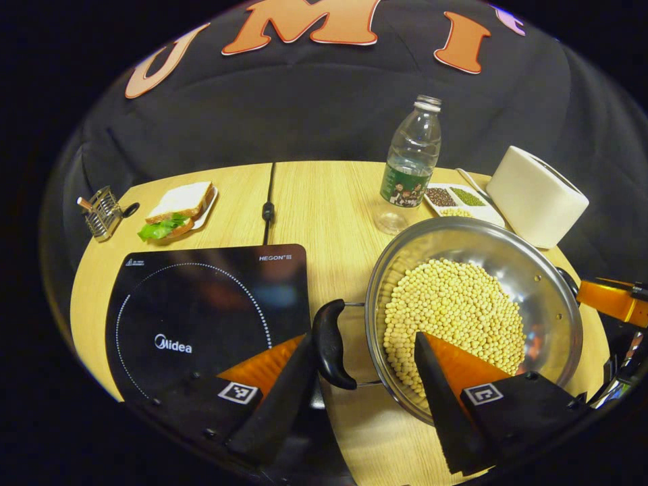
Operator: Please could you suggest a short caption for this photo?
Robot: Gripper above a pot of beans
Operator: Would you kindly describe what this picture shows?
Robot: A gripper reaches over a light wooden table holding a metal pot of yellow beans, a black Midea cooktop, a sandwich, a bottle and a few other items, with a dark curtain behind.
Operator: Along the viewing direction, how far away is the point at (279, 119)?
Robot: roughly 38.8cm
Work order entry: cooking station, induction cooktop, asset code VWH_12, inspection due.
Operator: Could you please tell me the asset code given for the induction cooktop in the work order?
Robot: The asset code for the induction cooktop is VWH_12.
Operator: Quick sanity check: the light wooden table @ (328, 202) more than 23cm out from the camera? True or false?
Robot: true
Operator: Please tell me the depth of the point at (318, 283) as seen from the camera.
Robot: roughly 24.4cm
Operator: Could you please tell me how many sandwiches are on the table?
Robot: There is one sandwich on the table.
